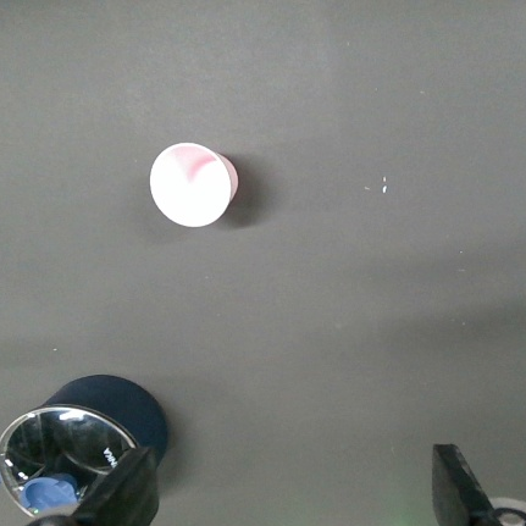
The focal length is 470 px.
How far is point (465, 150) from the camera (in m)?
0.501
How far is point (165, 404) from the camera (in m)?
0.610
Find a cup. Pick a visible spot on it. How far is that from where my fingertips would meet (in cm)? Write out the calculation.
Where the fingertips would meet: pixel (296, 477), depth ≈ 16.4 cm
Cup: pixel (193, 182), depth ≈ 50.9 cm
Ahead = object depth - fingertip depth = 50.9 - 16.4 = 34.5 cm
Right of the fingertips ≈ -13.3 cm
Down from the fingertips ≈ -18.7 cm
Total distance = √(ahead² + right² + down²) = √(34.5² + (-13.3)² + (-18.7)²) = 41.4 cm
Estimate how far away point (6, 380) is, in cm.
60.6
